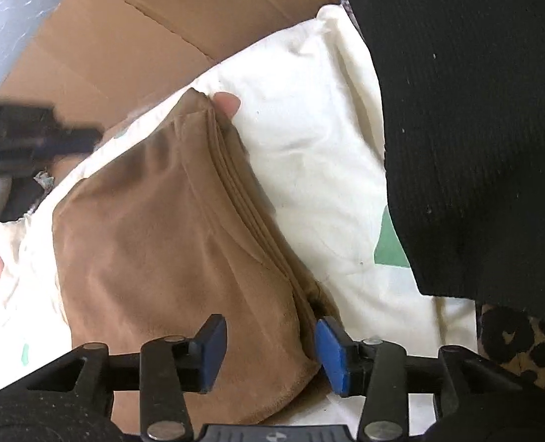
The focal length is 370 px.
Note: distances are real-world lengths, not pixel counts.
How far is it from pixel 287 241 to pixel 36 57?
536 mm

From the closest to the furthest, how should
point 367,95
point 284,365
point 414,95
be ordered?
point 414,95, point 284,365, point 367,95

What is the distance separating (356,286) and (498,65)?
144 mm

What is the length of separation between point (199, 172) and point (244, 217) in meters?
0.075

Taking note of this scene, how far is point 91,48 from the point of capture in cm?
46.1

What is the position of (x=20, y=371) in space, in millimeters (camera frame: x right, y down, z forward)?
(-393, 229, 439)

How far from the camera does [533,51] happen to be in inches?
3.80

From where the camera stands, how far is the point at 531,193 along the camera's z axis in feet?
0.351

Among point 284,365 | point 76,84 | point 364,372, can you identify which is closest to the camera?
point 364,372

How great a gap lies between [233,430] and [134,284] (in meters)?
0.298

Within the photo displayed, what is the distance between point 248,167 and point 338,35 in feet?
0.477

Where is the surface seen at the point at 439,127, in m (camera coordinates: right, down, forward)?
(0.063, -0.036, 0.127)

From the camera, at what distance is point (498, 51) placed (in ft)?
0.349

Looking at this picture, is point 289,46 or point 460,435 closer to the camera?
point 460,435

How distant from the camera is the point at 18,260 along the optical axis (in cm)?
59.1

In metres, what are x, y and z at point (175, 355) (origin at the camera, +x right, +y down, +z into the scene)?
(-0.025, 0.035, 0.089)

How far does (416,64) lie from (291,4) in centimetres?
31.1

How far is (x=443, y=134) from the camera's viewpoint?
4.93 inches

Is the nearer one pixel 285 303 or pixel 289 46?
pixel 285 303

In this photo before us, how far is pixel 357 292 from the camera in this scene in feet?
0.683

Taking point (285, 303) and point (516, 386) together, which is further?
point (285, 303)

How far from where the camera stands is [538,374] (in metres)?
0.120

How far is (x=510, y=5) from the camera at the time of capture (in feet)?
0.328
